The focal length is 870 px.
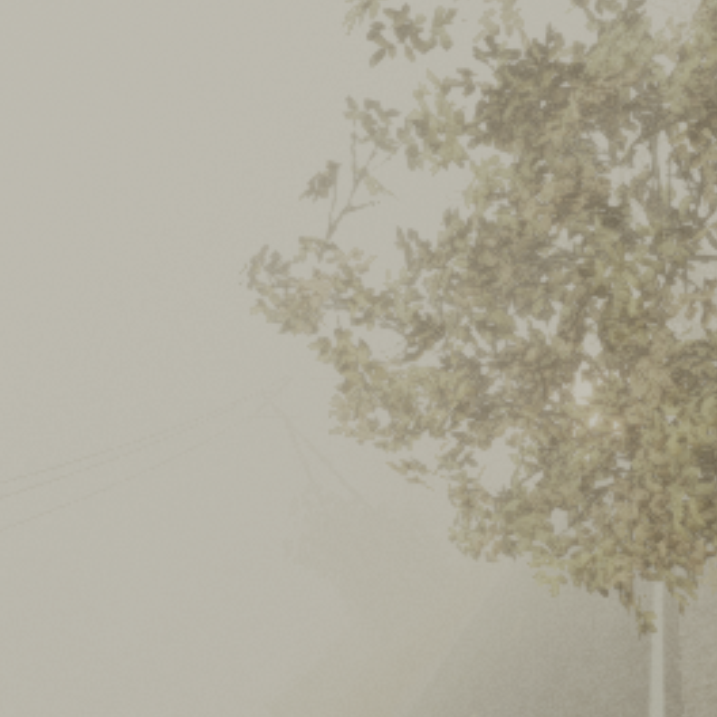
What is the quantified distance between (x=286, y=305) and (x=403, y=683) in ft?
61.7

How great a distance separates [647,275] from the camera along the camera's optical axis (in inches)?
221

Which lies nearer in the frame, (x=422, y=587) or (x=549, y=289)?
(x=549, y=289)

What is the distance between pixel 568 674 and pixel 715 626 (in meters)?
2.59

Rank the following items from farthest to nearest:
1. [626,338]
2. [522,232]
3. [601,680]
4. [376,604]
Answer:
[376,604] > [601,680] > [522,232] > [626,338]

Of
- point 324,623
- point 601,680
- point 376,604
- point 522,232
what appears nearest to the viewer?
point 522,232

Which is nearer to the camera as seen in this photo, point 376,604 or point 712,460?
point 712,460

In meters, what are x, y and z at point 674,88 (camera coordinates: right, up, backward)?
(2.18, 1.82, -5.83)

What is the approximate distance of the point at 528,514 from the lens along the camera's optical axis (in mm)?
6906

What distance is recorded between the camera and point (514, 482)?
651 cm

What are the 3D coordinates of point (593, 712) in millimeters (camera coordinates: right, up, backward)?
(2731, -4095, -9536)

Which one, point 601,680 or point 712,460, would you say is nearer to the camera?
point 712,460

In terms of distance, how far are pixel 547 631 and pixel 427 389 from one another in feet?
31.3

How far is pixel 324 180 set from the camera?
7.01 m

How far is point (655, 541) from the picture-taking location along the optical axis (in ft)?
19.6

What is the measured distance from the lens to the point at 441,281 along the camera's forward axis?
652 centimetres

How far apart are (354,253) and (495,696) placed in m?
9.09
